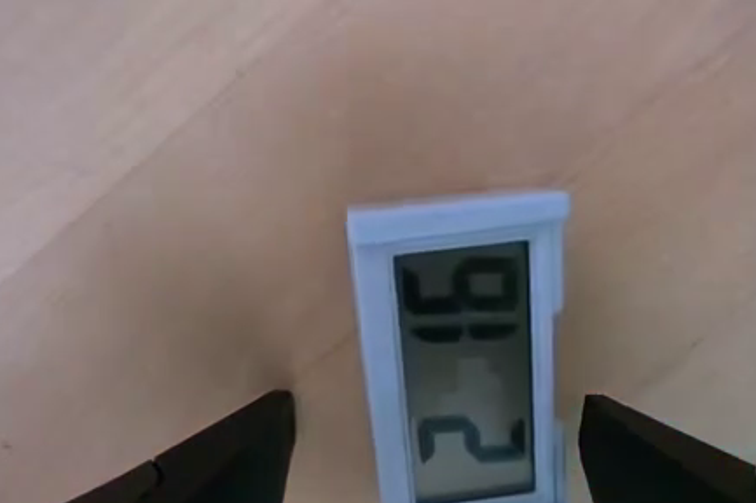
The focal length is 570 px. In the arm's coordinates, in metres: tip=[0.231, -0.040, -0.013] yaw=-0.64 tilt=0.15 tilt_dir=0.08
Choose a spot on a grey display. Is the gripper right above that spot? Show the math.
Grey display: at (467, 376)
Where the gripper would land: (432, 416)
Error right in the image ≈ 0.004 m
Error up in the image ≈ 0.011 m
Image right, in the arm's axes = (cos(yaw), sin(yaw)) = (cos(-0.64), sin(-0.64)) = (0.802, -0.597)
Image up, in the arm's axes = (-sin(yaw), cos(yaw)) = (0.597, 0.802)
Move = error right × image right + error up × image up = 0.004 × (0.802, -0.597) + 0.011 × (0.597, 0.802) = (0.010, 0.006) m
Target = tip + move = (0.231, -0.040) + (0.010, 0.006) = (0.241, -0.034) m
Distance to move = √(0.010² + 0.006²) = 0.012 m
Lined up (within 0.02 m)? 0.012 < 0.02, so yes
